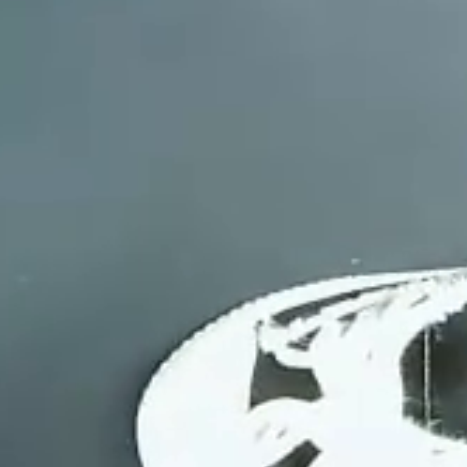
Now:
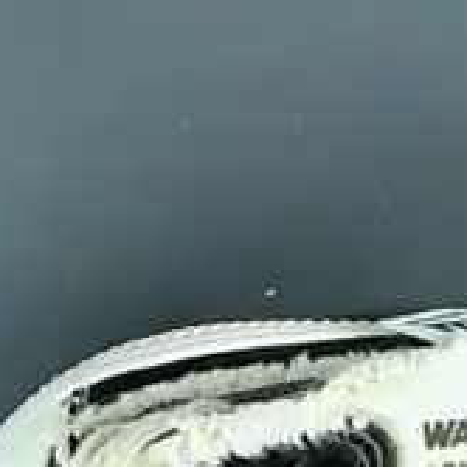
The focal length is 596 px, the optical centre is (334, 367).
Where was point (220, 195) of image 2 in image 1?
[310, 191]
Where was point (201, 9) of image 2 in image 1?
[278, 57]
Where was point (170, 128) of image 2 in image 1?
[265, 140]
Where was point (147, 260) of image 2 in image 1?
[255, 235]
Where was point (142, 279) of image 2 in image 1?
[251, 249]
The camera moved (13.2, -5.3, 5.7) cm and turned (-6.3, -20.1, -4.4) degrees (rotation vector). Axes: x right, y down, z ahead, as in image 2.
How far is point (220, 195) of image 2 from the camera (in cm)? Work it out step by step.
Same point in image 1: (310, 191)
Lens distortion: too large to triangulate
Estimated depth ≈ 20.1 cm
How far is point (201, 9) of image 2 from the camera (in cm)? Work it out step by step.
Same point in image 1: (278, 57)
Lens distortion: too large to triangulate
Estimated depth ≈ 19.8 cm
